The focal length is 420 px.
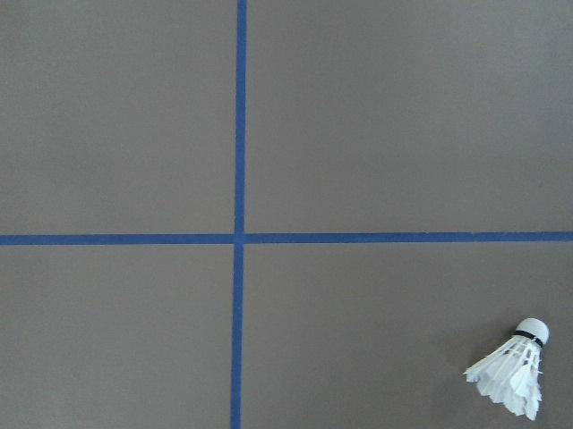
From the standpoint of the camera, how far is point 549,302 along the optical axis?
0.429 m

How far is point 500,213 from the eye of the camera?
43.2cm

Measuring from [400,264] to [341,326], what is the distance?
0.087m

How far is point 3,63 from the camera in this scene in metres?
0.429

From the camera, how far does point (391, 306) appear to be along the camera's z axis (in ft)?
1.395

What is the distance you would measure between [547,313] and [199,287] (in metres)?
0.354

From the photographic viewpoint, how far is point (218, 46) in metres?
0.434

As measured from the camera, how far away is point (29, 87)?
428mm

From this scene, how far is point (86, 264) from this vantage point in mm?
421

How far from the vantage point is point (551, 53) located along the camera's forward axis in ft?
1.447

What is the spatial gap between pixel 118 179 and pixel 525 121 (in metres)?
0.422

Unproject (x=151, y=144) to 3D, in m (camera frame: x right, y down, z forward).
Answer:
(-0.136, -0.079, 0.428)

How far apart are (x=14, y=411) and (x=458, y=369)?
0.442m

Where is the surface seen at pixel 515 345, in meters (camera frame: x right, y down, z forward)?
(0.220, 0.118, 0.404)
